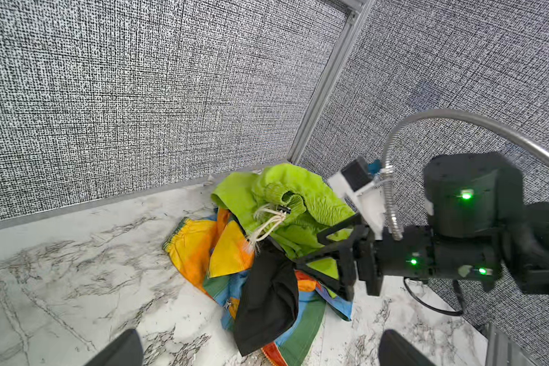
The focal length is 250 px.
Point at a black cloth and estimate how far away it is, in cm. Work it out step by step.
Pixel: (267, 311)
Edge pixels: (241, 294), (298, 308)
Size in the image = sqrt((298 - 241)^2 + (308 - 294)^2) = 59 px
Real size ≈ 9.0 cm
Depth = focal length * real size / size in the image = 250 * 9.0 / 59 = 38.1 cm
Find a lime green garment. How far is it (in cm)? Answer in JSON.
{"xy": [287, 186], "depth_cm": 48.1}
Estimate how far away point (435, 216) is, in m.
0.247
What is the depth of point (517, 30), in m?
0.502
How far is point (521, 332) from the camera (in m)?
0.598
